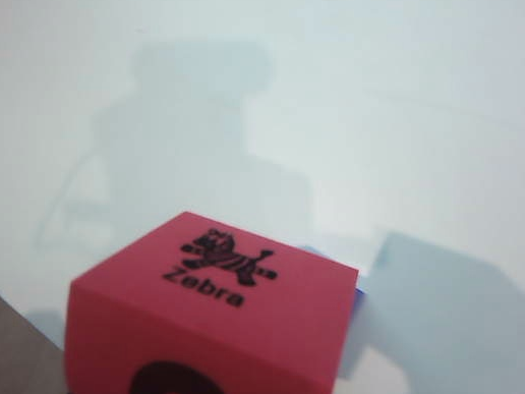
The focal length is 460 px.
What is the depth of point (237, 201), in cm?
27.7
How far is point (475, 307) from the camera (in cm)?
22.3
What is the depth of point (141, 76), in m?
0.31
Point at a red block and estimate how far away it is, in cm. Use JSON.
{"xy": [210, 325], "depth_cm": 8.0}
